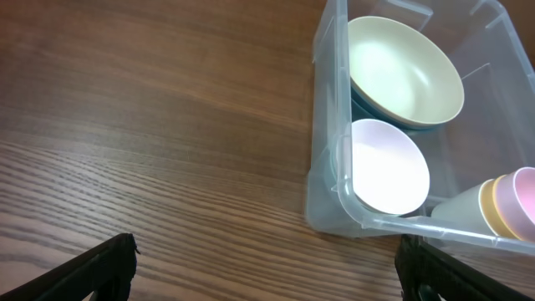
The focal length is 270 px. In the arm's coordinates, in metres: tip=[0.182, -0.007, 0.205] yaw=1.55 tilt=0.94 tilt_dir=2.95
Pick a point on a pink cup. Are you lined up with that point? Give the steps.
Pink cup: at (515, 192)
Where the gripper would land, going straight down: (220, 273)
Gap right in the image ≈ 0.271 m
Gap up in the image ≈ 0.071 m
Image right, in the arm's axes = (cos(yaw), sin(yaw)) = (cos(1.55), sin(1.55)) = (0.021, 1.000)
Image up, in the arm's axes = (-sin(yaw), cos(yaw)) = (-1.000, 0.021)
Move = gap right × image right + gap up × image up = 0.271 × (0.021, 1.000) + 0.071 × (-1.000, 0.021) = (-0.065, 0.272) m
Target = tip + move = (0.182, -0.007) + (-0.065, 0.272) = (0.117, 0.265) m
Distance to move = √((-0.065)² + 0.272²) = 0.280 m
Lined up (within 0.02 m)? 0.280 ≥ 0.02, so no
